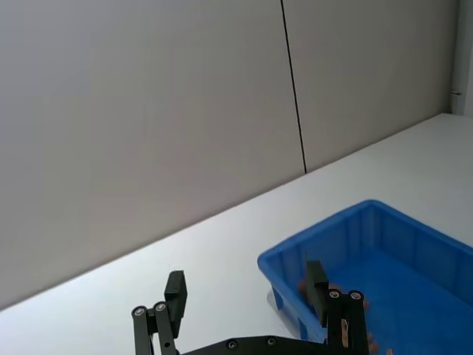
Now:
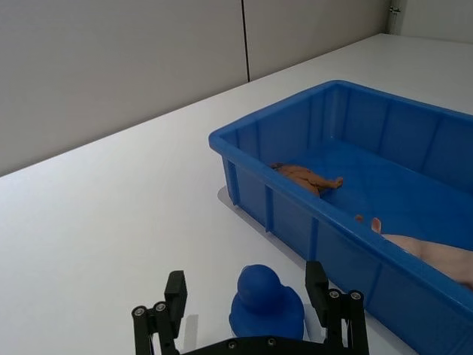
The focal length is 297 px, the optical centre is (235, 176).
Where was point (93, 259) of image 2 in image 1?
hidden
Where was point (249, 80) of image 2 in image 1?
[305, 171]
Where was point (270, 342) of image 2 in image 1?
on the gripper
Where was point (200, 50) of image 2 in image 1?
[261, 155]
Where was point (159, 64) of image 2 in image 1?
[228, 170]
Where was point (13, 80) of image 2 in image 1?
[125, 194]
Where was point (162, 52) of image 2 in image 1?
[231, 161]
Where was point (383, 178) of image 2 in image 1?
[414, 297]
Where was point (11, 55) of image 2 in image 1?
[126, 178]
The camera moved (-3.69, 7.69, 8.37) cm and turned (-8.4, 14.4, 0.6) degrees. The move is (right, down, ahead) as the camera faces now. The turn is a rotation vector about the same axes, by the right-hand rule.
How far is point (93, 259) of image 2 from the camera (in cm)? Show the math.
Match in image 1: hidden, so can't triangulate
Depth by eye ≈ 25.1 cm
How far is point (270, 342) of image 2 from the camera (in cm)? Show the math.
Match in image 1: it moves with the camera, so can't triangulate
Depth by eye ≈ 12.6 cm
